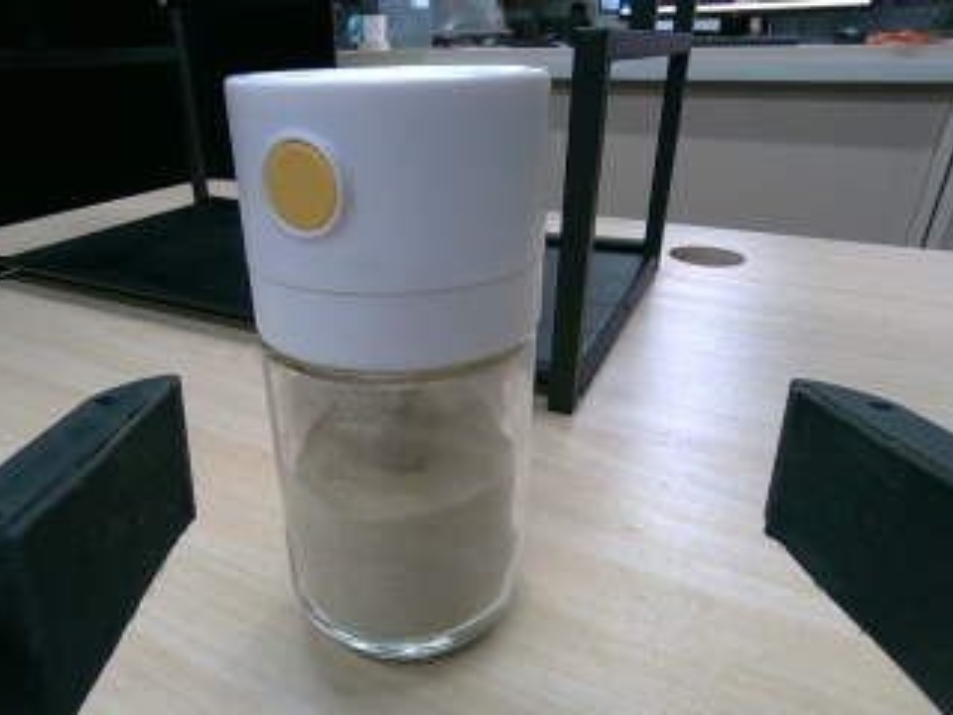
Which would be less likely to stick out past the edges of a small coaster if placed on it, the white-lidded jar or the round yellow button near (x=299, y=183)? -> The round yellow button
From which side should air be blown at the round yellow button near (x=299, y=183) to move it toward the photo's middle, right or left? -> Left
To look directly at the round yellow button near (x=299, y=183), should a person facing the camera head-on turn right or left? -> Right
Which of the round yellow button near (x=299, y=183) or the white-lidded jar would a compact lightbox less easily hold for photographing? -> The white-lidded jar
